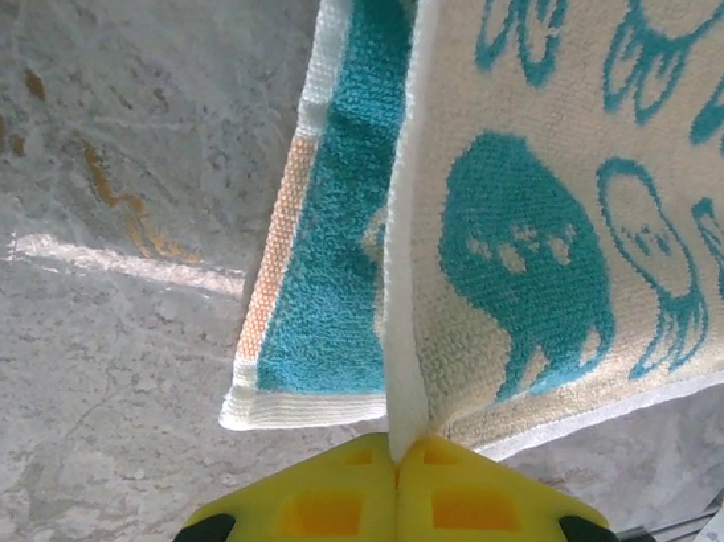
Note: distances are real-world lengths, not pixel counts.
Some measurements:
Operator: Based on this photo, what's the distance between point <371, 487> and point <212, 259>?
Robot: around 6.7 cm
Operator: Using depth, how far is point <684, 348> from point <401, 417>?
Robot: around 11.4 cm
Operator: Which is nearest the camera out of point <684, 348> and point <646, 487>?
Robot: point <684, 348>
